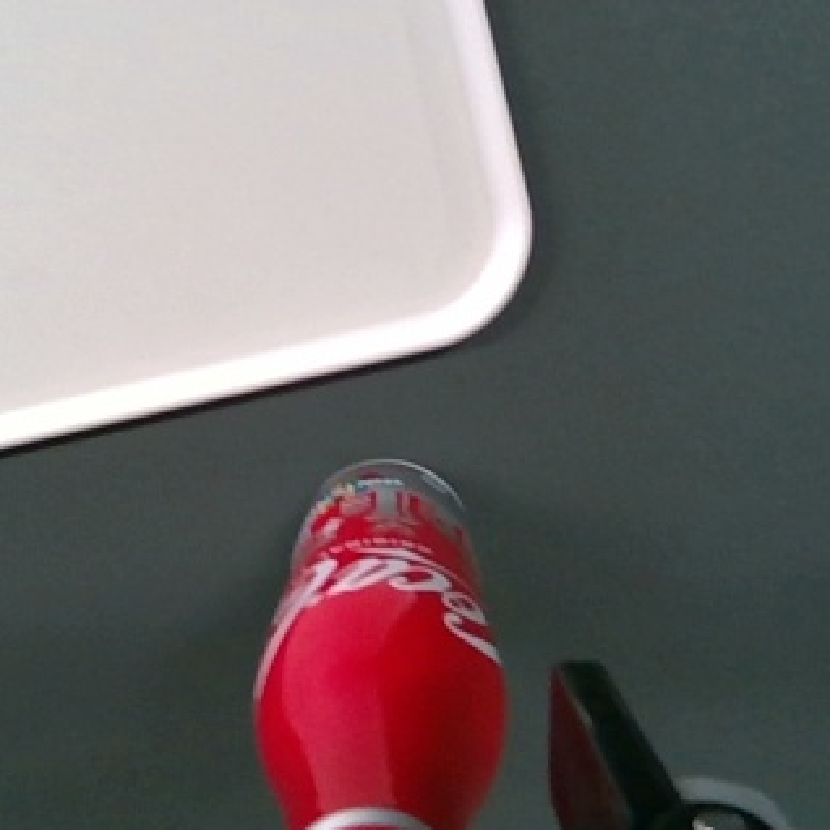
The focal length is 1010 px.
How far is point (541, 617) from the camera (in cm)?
31.7
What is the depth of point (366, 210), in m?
0.305
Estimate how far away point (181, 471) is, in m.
0.318
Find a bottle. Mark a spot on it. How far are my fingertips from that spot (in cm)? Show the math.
Where the fingertips would meet: at (243, 681), depth ≈ 15.5 cm
Bottle: at (379, 687), depth ≈ 17.3 cm
Forward = object depth - fingertip depth = 17.3 - 15.5 = 1.8 cm
Right of the fingertips ≈ 2.2 cm
Down from the fingertips ≈ 0.7 cm
Distance = √(forward² + right² + down²) = √(1.8² + 2.2² + 0.7²) = 2.9 cm
